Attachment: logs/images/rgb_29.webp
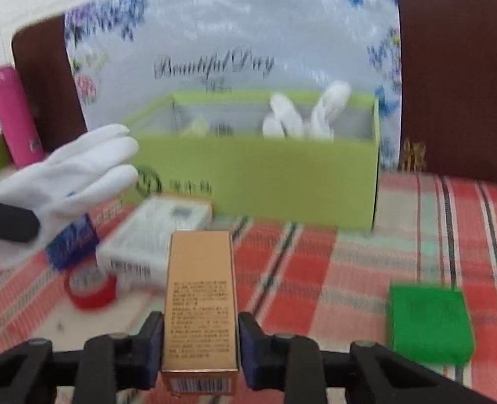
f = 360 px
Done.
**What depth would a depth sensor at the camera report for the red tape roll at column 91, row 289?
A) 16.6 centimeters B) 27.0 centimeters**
B) 27.0 centimeters

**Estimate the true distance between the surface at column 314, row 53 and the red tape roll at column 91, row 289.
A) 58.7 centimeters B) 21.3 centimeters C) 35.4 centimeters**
C) 35.4 centimeters

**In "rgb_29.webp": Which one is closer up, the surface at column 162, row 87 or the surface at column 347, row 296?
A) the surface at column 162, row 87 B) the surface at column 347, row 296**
B) the surface at column 347, row 296

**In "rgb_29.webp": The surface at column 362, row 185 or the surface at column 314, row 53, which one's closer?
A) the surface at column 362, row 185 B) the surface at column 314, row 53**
A) the surface at column 362, row 185

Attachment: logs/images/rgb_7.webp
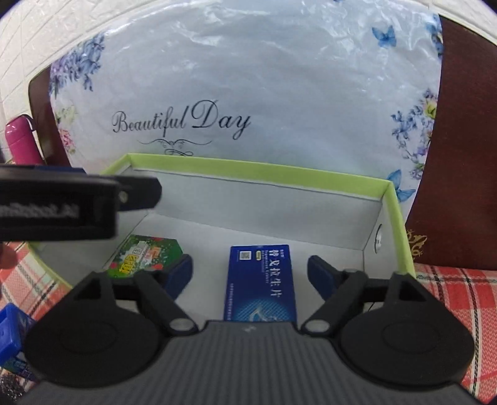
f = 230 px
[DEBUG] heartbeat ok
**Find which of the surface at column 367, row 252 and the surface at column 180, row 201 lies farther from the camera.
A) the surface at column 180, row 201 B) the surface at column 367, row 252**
A) the surface at column 180, row 201

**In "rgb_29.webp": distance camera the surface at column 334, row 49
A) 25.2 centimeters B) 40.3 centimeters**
B) 40.3 centimeters

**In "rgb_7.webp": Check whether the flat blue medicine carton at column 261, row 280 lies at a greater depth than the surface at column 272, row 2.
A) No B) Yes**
B) Yes

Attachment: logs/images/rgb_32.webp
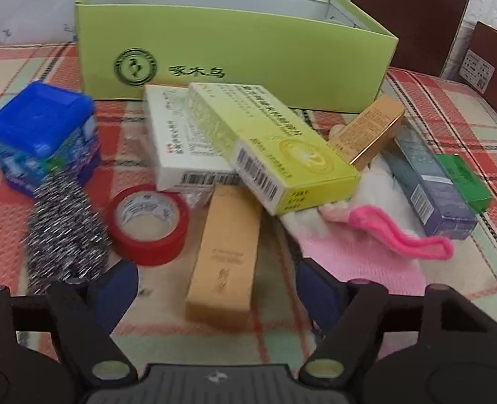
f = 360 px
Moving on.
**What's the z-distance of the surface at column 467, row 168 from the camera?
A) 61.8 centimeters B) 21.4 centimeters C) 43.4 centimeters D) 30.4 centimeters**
D) 30.4 centimeters

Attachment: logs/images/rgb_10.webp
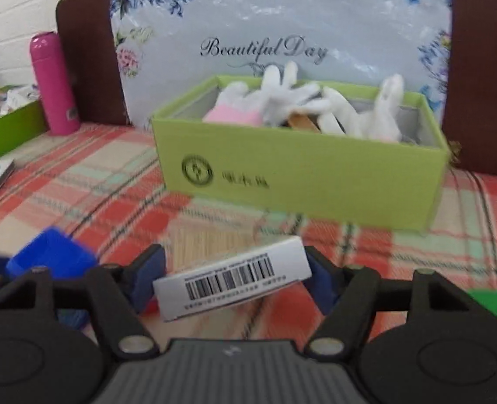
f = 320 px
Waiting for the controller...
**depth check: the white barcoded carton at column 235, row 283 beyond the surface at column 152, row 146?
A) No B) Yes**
A) No

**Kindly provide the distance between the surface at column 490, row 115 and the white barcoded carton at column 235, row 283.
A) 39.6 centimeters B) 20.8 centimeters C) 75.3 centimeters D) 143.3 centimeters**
A) 39.6 centimeters

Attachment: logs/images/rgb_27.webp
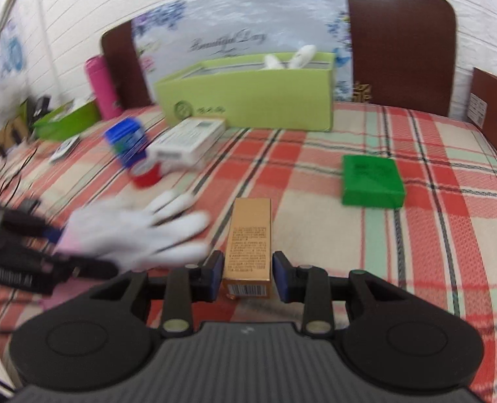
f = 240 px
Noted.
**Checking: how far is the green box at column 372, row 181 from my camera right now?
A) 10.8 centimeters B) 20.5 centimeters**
B) 20.5 centimeters

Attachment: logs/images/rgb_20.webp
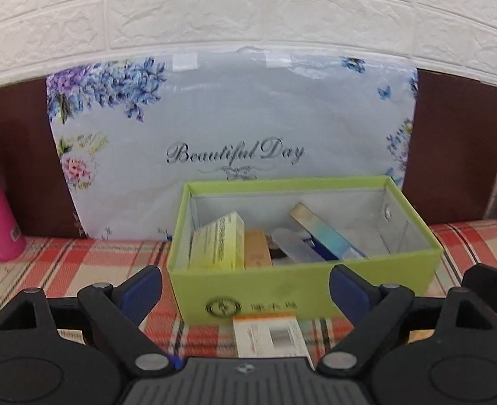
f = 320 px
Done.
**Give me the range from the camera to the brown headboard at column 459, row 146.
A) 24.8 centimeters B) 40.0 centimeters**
B) 40.0 centimeters

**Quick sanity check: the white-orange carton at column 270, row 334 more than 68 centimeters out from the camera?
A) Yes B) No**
B) No

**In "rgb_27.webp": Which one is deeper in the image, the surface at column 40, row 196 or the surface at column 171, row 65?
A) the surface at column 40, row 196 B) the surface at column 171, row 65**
B) the surface at column 171, row 65

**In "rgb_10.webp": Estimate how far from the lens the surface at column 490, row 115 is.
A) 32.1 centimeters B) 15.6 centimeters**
A) 32.1 centimeters

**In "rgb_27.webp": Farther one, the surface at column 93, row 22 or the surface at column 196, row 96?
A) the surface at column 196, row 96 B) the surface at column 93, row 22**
B) the surface at column 93, row 22

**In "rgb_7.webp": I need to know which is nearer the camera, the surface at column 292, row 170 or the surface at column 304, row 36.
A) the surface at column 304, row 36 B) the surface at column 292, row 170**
A) the surface at column 304, row 36

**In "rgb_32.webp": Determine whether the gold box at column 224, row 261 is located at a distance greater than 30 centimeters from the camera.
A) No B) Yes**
A) No

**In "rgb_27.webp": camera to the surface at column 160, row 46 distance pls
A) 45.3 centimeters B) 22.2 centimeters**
A) 45.3 centimeters

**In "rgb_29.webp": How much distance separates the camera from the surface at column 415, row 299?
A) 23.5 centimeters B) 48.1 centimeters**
A) 23.5 centimeters

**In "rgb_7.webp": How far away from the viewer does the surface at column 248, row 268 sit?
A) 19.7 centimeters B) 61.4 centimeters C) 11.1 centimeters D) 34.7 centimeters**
A) 19.7 centimeters

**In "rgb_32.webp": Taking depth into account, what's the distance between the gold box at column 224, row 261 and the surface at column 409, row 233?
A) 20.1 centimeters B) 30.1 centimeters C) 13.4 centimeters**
C) 13.4 centimeters

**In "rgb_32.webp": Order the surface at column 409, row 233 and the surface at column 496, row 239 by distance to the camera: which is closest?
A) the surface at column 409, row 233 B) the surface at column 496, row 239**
A) the surface at column 409, row 233

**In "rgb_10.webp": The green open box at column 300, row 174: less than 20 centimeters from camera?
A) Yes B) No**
B) No

